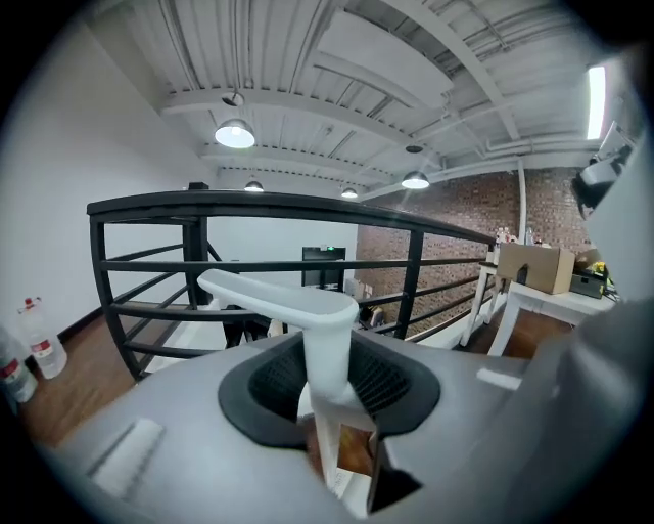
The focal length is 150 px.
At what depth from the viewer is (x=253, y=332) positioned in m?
4.31

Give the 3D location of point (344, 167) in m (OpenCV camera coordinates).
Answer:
(0.520, -2.611, 4.159)

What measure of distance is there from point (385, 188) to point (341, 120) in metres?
3.40

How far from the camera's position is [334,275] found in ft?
22.63

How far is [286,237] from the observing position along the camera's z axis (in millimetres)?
5535

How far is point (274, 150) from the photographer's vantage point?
11.217 feet

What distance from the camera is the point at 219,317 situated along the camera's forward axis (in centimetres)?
45.6

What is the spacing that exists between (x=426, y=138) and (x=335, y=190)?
12.666ft

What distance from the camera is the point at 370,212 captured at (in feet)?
1.90

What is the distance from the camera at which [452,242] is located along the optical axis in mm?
3029

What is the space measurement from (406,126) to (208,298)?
4.08m

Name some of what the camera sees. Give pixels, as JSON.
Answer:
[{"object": "handle", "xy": [296, 306]}]

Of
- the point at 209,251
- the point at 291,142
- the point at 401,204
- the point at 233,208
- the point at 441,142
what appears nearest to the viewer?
the point at 233,208

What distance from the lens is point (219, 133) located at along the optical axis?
1.32 metres

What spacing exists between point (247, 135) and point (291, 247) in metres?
4.38

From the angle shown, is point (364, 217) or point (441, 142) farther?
point (441, 142)

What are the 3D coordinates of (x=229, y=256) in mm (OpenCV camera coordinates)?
(-3405, 9, 4857)

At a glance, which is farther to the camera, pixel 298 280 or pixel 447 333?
pixel 298 280
